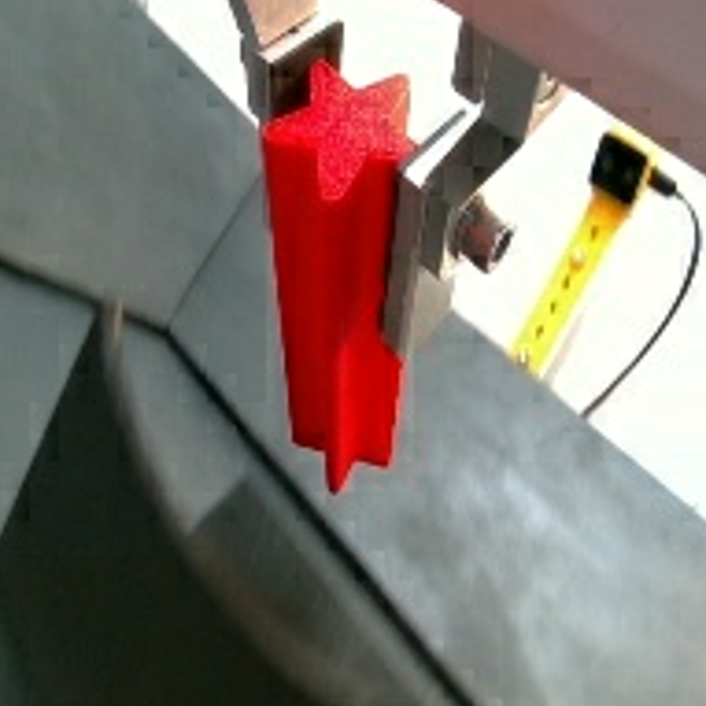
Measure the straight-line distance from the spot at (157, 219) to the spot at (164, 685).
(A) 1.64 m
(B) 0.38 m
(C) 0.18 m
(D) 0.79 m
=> (B)
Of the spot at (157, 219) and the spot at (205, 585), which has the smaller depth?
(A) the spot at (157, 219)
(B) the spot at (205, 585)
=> (B)
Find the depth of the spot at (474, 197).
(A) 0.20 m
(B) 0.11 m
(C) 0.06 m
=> (B)
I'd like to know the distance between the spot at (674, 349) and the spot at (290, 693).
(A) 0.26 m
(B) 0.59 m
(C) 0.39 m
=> (B)
